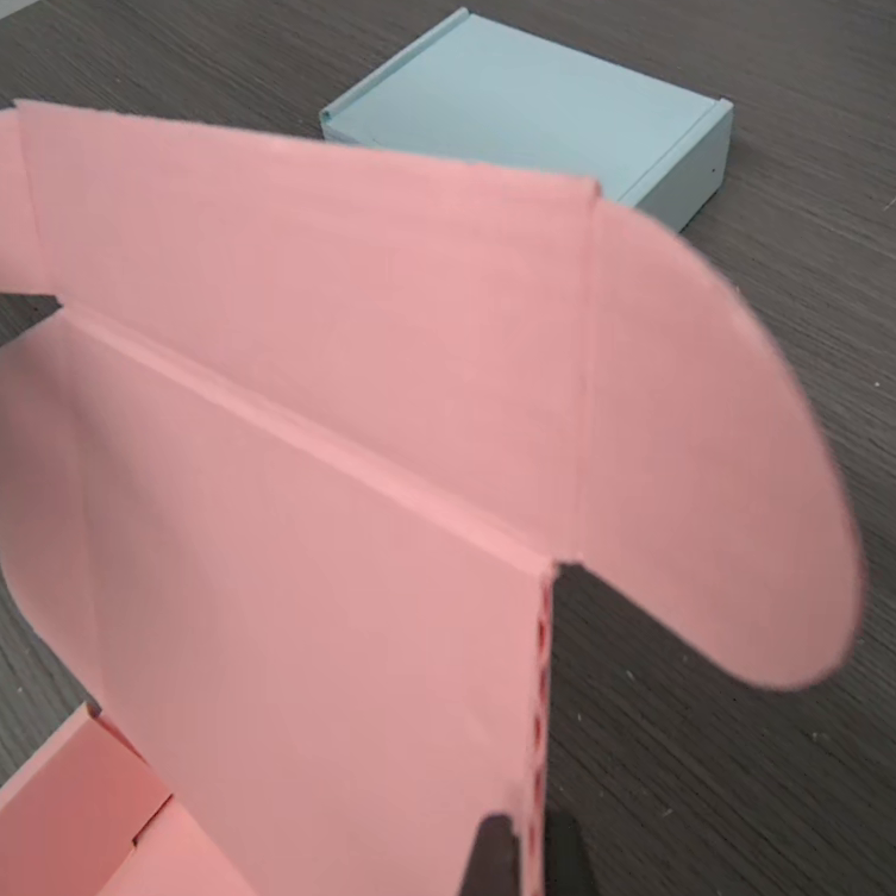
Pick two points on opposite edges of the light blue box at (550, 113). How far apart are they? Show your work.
Physical size ≈ 16.6 cm
Edges: (377, 69), (725, 159)
Size in the image = √((725 − 377)² + (159 − 69)²) = 359 px
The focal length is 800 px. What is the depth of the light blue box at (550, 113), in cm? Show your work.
Distance = focal length × physical size ÷ size in the image = 800 × 16.6 ÷ 359 = 37.0 cm
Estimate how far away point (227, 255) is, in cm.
11.8
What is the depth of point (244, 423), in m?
0.12
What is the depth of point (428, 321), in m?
0.09
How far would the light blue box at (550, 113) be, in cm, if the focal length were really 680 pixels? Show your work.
Distance = focal length × physical size ÷ size in the image = 680 × 16.6 ÷ 359 = 31.4 cm
